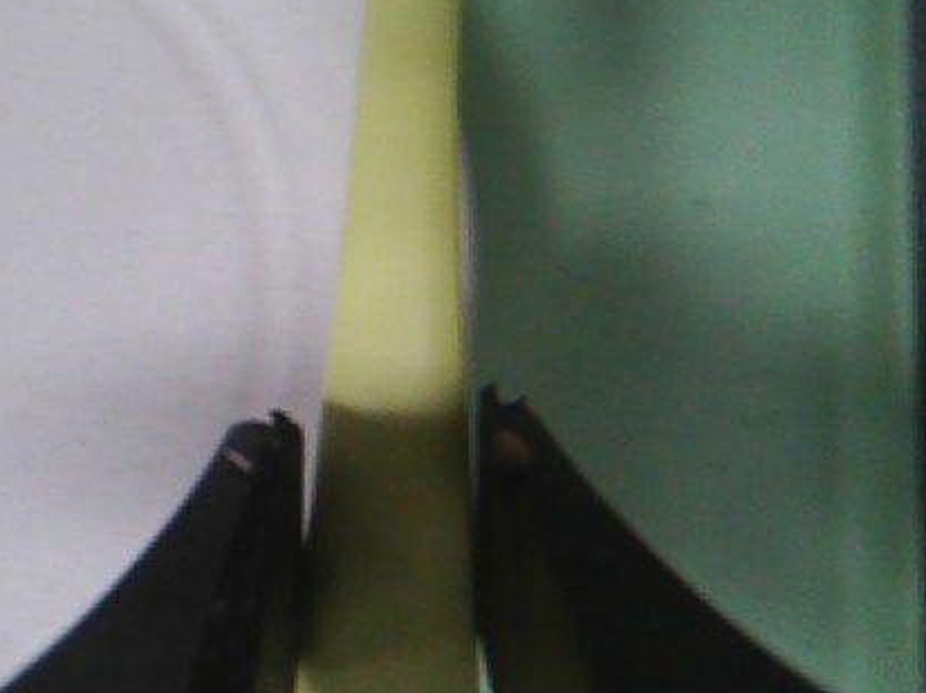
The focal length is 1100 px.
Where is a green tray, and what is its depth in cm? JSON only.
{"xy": [689, 70], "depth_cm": 20.5}
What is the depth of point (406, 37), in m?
0.128
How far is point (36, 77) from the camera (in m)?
0.207
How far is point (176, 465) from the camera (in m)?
0.198
